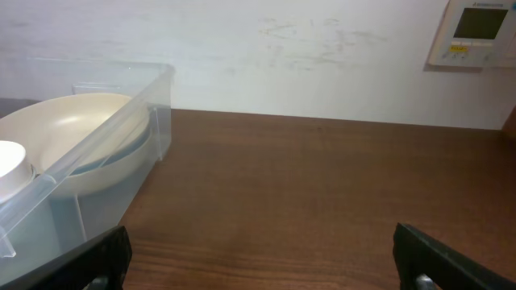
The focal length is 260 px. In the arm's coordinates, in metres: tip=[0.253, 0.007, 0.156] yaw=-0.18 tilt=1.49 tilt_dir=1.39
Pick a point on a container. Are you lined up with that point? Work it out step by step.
Container: pixel (70, 205)
Where the gripper would land if lowered straight down: below the image
Gap right in the image ≈ -0.151 m
Gap up in the image ≈ 0.096 m
Image right, in the arm's axes = (cos(yaw), sin(yaw)) = (cos(-0.18), sin(-0.18)) = (0.984, -0.179)
Image up, in the arm's axes = (-sin(yaw), cos(yaw)) = (0.179, 0.984)
Move = gap right × image right + gap up × image up = -0.151 × (0.984, -0.179) + 0.096 × (0.179, 0.984) = (-0.131, 0.121) m
New position = tip + move = (0.253, 0.007) + (-0.131, 0.121) = (0.122, 0.128) m
Distance to move = √((-0.131)² + 0.121²) = 0.178 m
Lined up (within 0.02 m)? 0.178 ≥ 0.02, so no
